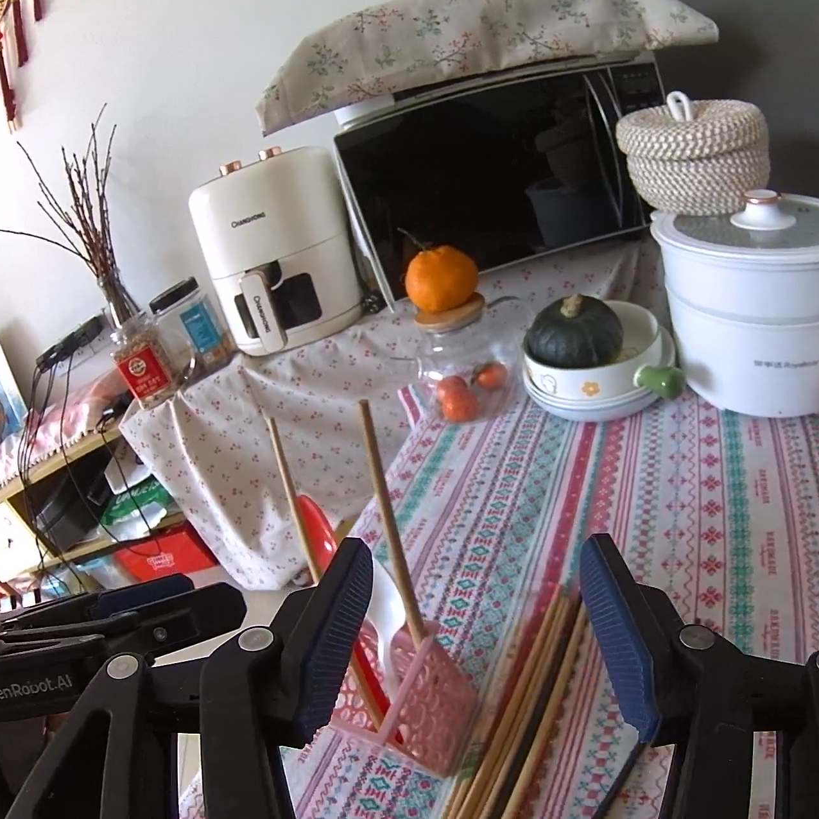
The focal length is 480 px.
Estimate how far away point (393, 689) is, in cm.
24.2
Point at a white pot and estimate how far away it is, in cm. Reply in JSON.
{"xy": [748, 368], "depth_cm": 39.1}
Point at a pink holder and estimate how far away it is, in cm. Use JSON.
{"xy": [434, 704], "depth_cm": 24.4}
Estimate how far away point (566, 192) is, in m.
0.601
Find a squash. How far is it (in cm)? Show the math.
Location: (577, 333)
Edges: (527, 331), (622, 331)
Size in the image = 622 - 527 = 95 px
True size ≈ 10.2 cm
Depth = focal length × true size / size in the image = 480 × 10.2 / 95 = 51.5 cm
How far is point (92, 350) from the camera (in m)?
0.853
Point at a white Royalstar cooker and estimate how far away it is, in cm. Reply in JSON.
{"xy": [758, 284], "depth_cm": 33.7}
